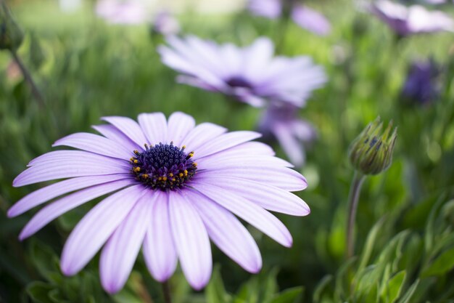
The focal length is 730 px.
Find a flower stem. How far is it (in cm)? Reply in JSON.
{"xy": [353, 211], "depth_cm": 17.0}
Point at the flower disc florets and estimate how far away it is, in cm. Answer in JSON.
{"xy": [163, 166], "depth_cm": 16.1}
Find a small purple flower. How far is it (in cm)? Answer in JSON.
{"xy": [162, 197], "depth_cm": 15.1}
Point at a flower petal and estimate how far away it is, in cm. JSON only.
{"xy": [60, 191], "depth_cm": 14.0}
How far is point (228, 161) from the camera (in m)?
0.161
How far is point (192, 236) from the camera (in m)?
0.135
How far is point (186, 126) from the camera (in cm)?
17.9
